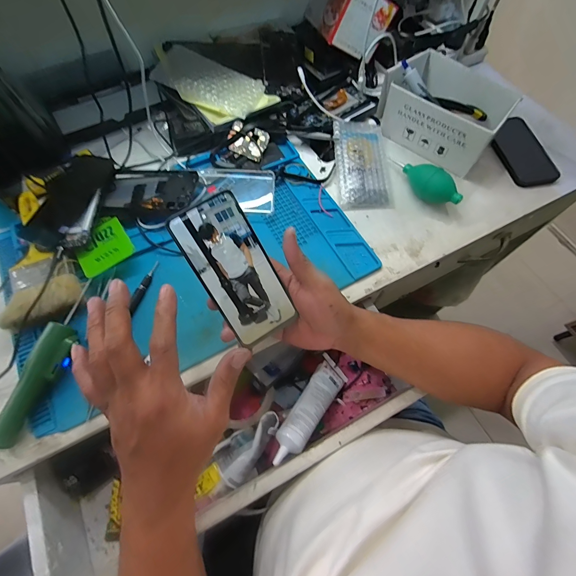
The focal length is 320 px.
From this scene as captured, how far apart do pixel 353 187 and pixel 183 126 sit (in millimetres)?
307

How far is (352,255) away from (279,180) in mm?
179

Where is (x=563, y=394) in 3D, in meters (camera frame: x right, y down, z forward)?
(0.250, 0.097, 0.285)

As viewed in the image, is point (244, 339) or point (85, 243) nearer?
point (244, 339)

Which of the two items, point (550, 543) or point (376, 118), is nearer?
point (550, 543)

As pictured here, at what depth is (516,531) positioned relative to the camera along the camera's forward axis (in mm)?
205

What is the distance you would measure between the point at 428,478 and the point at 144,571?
253 millimetres

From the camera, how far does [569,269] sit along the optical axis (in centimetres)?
130.8

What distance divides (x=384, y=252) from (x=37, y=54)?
642mm

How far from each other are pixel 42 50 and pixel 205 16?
30.2 cm

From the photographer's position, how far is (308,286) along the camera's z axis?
1.095 feet

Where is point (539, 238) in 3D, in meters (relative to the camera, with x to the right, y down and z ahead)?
(1.082, -0.213, 1.344)

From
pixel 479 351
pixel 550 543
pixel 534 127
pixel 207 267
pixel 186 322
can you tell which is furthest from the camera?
pixel 534 127

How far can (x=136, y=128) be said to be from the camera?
1.859 feet

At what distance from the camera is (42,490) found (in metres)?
0.380

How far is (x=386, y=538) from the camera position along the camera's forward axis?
260 millimetres

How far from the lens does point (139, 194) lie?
48.0cm

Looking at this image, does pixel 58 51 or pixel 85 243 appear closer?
pixel 85 243

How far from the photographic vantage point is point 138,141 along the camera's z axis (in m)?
0.560

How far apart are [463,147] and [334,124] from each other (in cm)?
21.6

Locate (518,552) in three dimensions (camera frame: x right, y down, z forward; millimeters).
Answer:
(141, 162, 194)

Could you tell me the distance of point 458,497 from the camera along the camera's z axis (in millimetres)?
254

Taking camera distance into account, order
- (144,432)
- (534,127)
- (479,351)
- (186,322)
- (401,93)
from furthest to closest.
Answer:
(534,127), (401,93), (186,322), (479,351), (144,432)
